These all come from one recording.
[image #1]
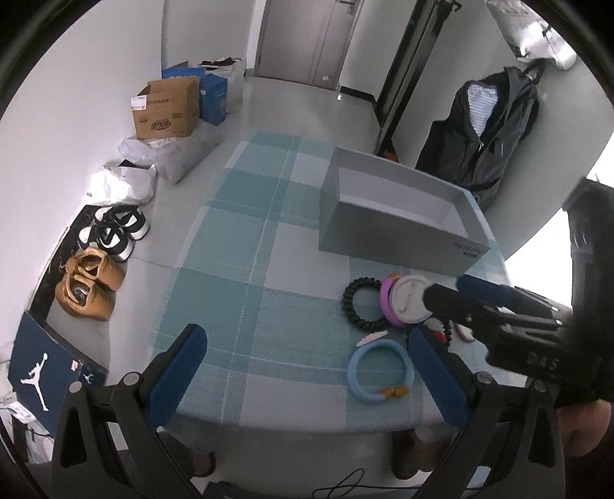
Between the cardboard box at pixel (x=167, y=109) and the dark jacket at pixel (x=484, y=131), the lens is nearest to the dark jacket.
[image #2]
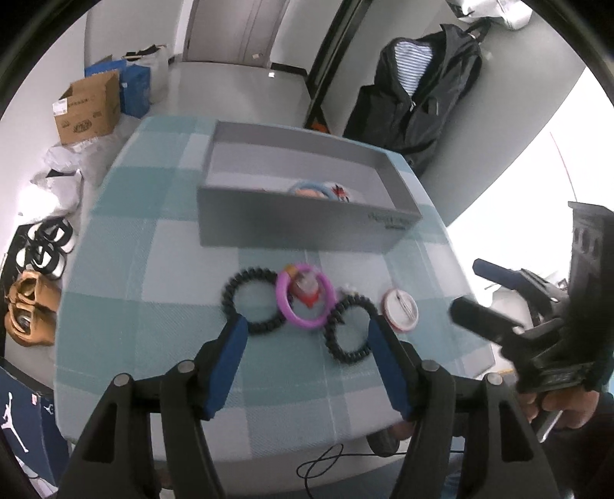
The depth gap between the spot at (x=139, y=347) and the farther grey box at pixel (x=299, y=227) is 5.6 cm.
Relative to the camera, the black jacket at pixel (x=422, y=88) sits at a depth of 32.7 cm.
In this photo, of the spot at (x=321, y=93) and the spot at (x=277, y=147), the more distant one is the spot at (x=321, y=93).
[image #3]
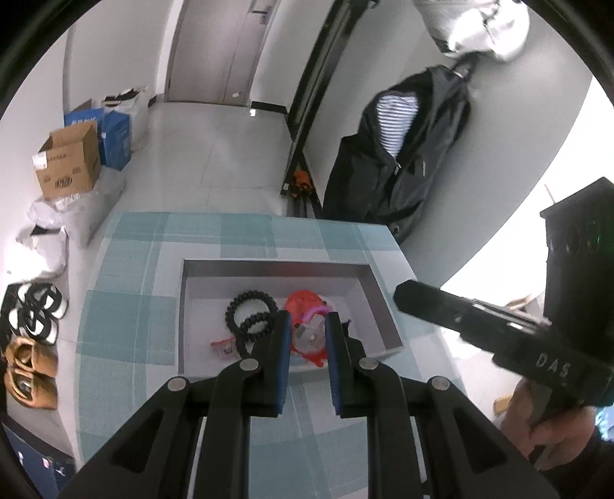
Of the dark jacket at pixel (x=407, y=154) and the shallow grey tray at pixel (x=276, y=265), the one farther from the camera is the dark jacket.
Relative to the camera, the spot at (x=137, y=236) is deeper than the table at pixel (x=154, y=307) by 3.9 cm.
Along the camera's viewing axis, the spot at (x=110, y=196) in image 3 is 66.9 cm out.
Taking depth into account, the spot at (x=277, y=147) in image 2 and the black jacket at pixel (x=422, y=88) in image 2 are 35.9 cm apart.
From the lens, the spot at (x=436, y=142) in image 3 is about 33.6 cm away.
